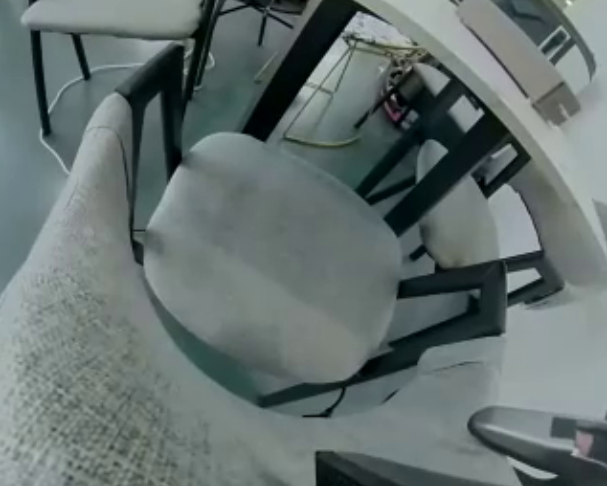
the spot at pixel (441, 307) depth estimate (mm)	1231
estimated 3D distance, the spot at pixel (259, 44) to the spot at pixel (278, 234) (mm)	1487
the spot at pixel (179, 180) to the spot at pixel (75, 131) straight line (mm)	749
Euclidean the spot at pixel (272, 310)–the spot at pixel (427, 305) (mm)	993
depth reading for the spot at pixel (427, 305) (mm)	1193
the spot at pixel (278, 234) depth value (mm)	445
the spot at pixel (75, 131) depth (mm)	792
